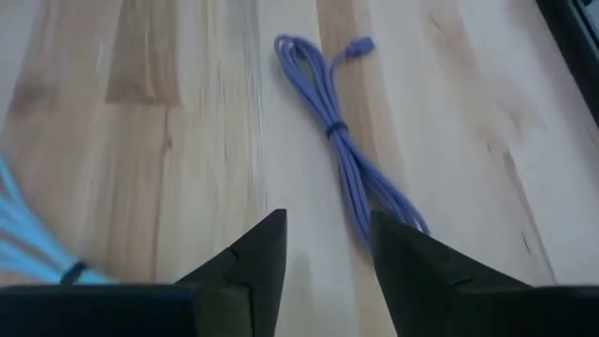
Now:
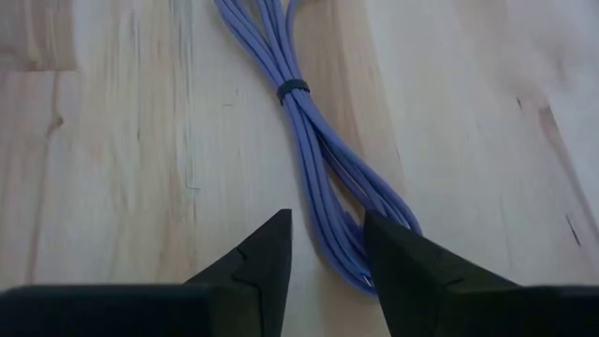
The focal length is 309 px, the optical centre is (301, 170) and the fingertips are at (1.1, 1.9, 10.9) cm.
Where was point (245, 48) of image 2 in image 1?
[302, 97]
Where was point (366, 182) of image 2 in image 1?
[390, 195]
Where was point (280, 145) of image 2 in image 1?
[326, 170]
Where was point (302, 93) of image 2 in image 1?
[346, 133]
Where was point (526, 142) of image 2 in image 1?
[494, 177]
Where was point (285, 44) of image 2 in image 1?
[332, 96]
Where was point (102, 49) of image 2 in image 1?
[198, 92]
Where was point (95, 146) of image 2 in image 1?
[196, 163]
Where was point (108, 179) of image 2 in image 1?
[205, 185]
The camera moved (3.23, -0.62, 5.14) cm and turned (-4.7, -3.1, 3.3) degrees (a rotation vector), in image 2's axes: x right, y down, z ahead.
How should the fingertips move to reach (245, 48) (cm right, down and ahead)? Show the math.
In image 1: (302, 97)
Lens distortion: small
With the camera's turn undone = (302, 97) rotated by (4.7, 3.1, -3.3) degrees = (314, 69)
Disparity in x = 314 - 245 = 69 px
Pixels from centre = 314 - 301 = 13 px
Depth = (focal length × move right - pixels from centre × move ahead) / disparity = (309 × 3.23 - 13 × 5.14) / 69 = (998.07 - 66.82) / 69 = 931.25 / 69 = 13.5 cm
Right of the camera = (x - centre x) × depth / focal length = (245 - 301) × 13.5 / 309 = -2.4 cm
Down from the camera = (y - centre y) × depth / focal length = (48 - 170) × 13.5 / 309 = -5.3 cm
Offset = (right, down, depth) - fingertips = (-2.4, -5.3, 13.5) - (1.1, 1.9, 10.9) = (-3.5, -7.2, 2.6) cm
Would closing now pinch that exact spot? no
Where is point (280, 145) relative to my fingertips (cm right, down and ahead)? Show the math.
In image 1: (326, 170)
Lens distortion: small
With the camera's turn undone = (326, 170) rotated by (4.7, 3.1, -3.3) degrees = (342, 143)
Disparity in x = 342 - 280 = 62 px
Pixels from centre = 342 - 301 = 41 px
Depth = (focal length × move right - pixels from centre × move ahead) / disparity = (309 × 3.23 - 41 × 5.14) / 62 = (998.07 - 210.74) / 62 = 787.33 / 62 = 12.7 cm
Right of the camera = (x - centre x) × depth / focal length = (280 - 301) × 12.7 / 309 = -0.9 cm
Down from the camera = (y - centre y) × depth / focal length = (145 - 170) × 12.7 / 309 = -1.0 cm
Offset = (right, down, depth) - fingertips = (-0.9, -1.0, 12.7) - (1.1, 1.9, 10.9) = (-2.0, -2.9, 1.8) cm
Would closing now pinch that exact spot? no
